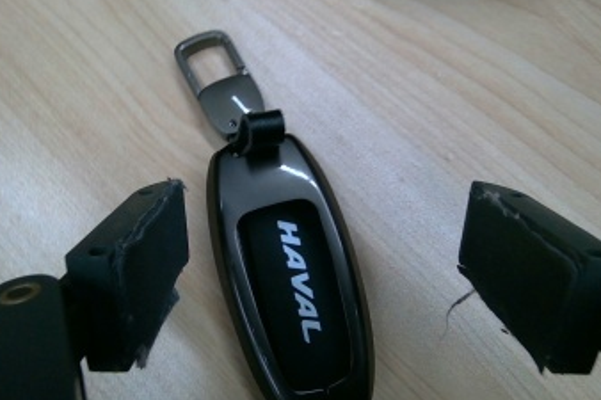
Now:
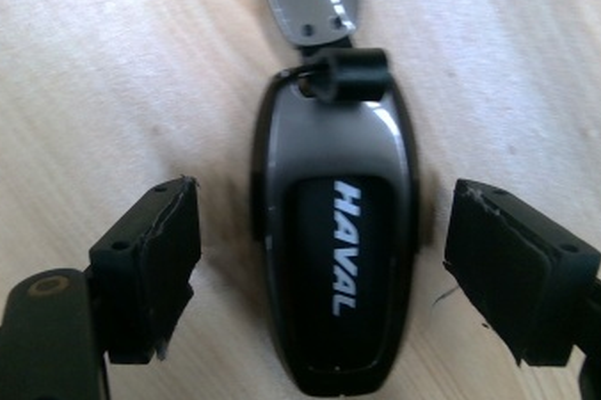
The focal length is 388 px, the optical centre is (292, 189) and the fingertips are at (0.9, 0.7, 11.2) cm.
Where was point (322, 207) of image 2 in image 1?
[271, 241]
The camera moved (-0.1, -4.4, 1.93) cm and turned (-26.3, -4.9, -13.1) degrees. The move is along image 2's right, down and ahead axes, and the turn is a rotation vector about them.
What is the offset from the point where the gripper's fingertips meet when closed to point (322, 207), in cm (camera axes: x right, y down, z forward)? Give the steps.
Match in image 1: (271, 241)
Lens distortion: small
Corrected for the turn = (271, 241) rotated by (26.3, 4.9, 13.1) degrees = (314, 57)
Disparity in y = 57 - 207 = -150 px
Pixels from centre = 57 - 189 = -132 px
Depth = (focal length * move down - pixels from centre * move ahead) / disparity = (388 * (-4.4) - (-132) * 1.93) / (-150) = (-1707.2 - (-254.76)) / (-150) = -1452.44 / (-150) = 9.7 cm
Right of the camera = (x - centre x) * depth / focal length = (322 - 292) * 9.7 / 388 = 0.8 cm
Down from the camera = (y - centre y) * depth / focal length = (207 - 189) * 9.7 / 388 = 0.5 cm
From the fingertips = (right, down, depth) - fingertips = (0.8, 0.5, 9.7) - (0.9, 0.7, 11.2) = (-0.1, -0.2, -1.5) cm
Between the fingers? yes
